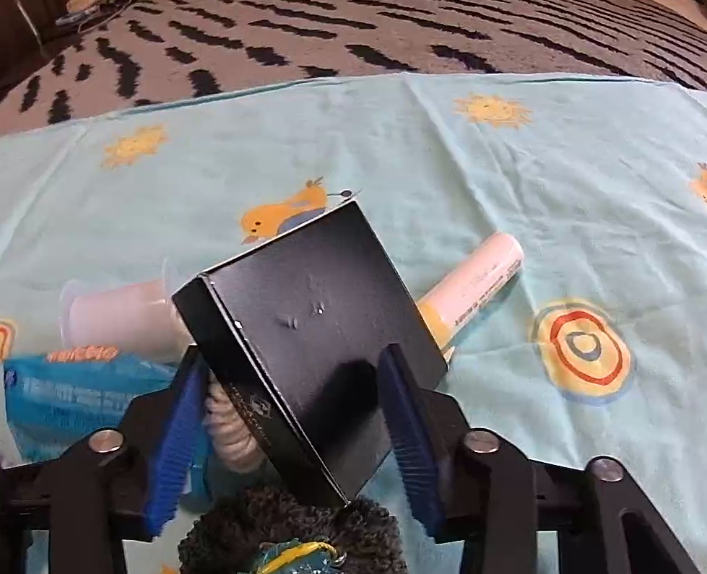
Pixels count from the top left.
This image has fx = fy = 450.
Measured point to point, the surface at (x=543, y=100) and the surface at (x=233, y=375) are 12.9 in apart.
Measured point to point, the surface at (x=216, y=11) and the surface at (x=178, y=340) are 33.2 in apart.
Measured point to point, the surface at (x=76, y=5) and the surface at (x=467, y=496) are 80.0 in apart.
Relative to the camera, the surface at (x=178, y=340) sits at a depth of 6.0 in.
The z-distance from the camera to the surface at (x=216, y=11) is 29.0 in.
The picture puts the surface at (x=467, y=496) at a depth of 2.7 in.
